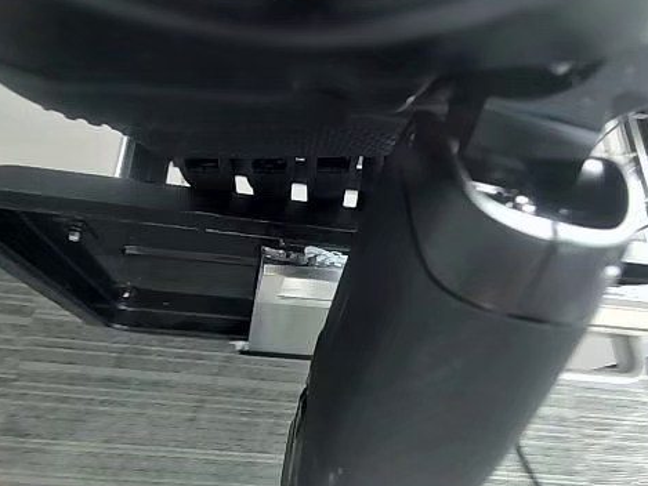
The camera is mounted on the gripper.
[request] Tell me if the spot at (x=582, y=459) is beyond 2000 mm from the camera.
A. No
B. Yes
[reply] A
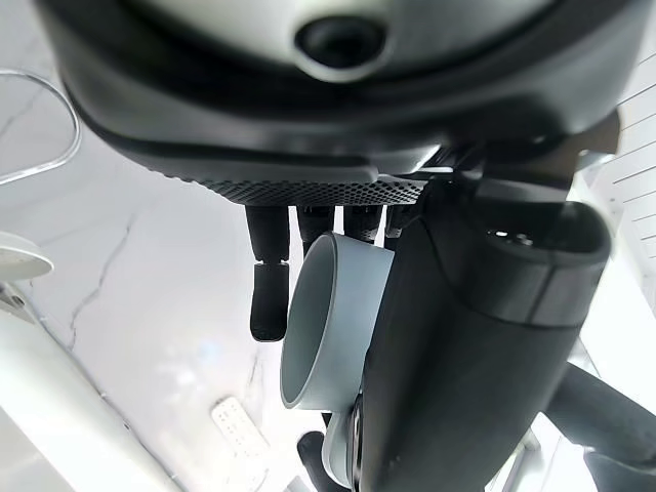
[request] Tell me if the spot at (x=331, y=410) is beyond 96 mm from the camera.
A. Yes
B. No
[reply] A
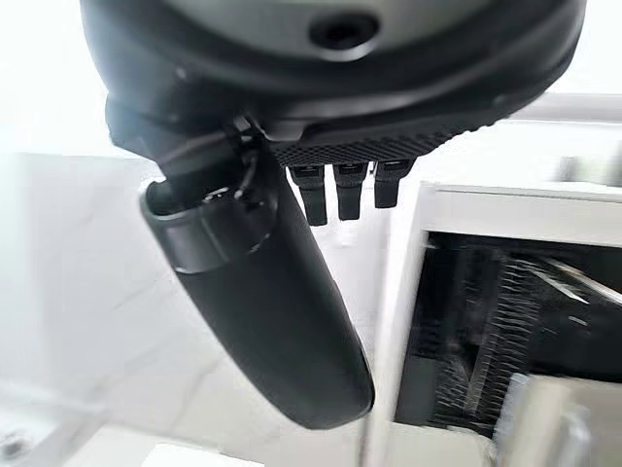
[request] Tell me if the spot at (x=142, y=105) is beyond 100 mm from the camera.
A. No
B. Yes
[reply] A
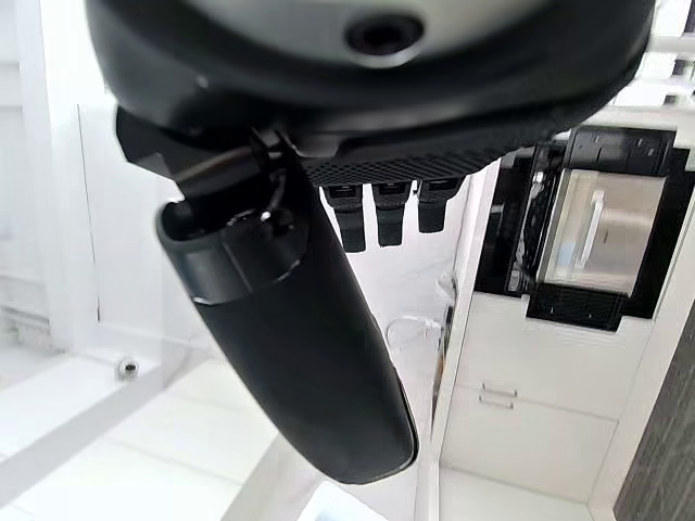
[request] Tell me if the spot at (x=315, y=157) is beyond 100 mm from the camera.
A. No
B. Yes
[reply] A
